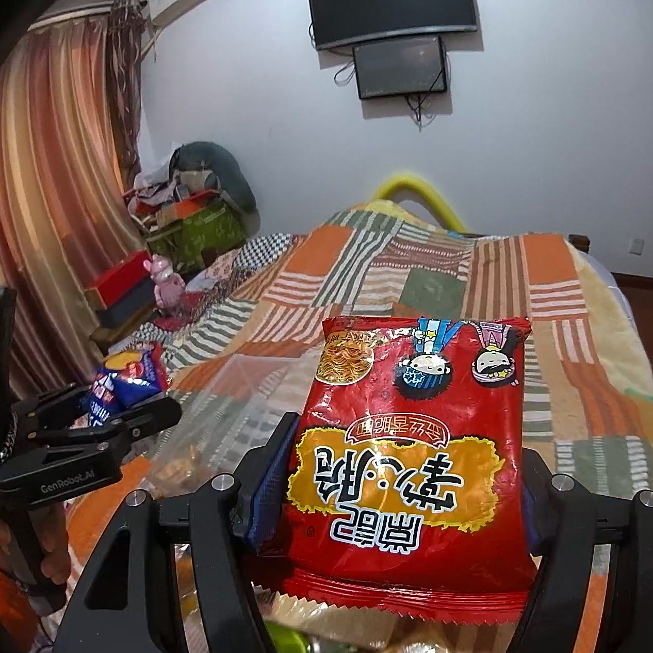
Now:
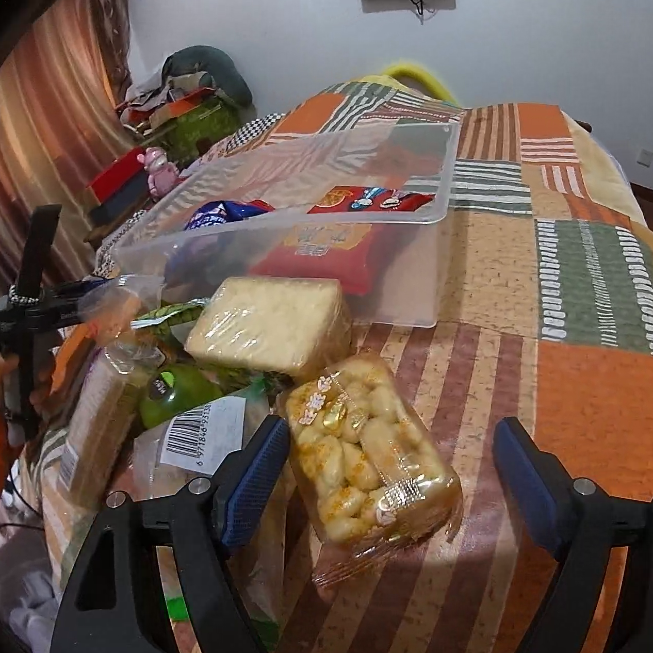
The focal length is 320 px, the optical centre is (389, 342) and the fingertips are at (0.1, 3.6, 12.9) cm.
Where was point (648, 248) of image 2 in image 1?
[652, 449]
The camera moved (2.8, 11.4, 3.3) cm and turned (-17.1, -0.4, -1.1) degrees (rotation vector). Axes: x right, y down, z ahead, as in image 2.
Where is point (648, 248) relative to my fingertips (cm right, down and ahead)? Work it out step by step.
Match in image 1: (652, 449)
Lens distortion: too large to triangulate
Depth: about 18.2 cm
Right of the camera: about 20.5 cm
Down from the camera: about -7.4 cm
From the fingertips = (right, down, depth) - fingertips = (20.5, -7.4, 18.2) - (0.1, 3.6, 12.9) = (20.4, -11.0, 5.3) cm
Is that point where the fingertips would close? no
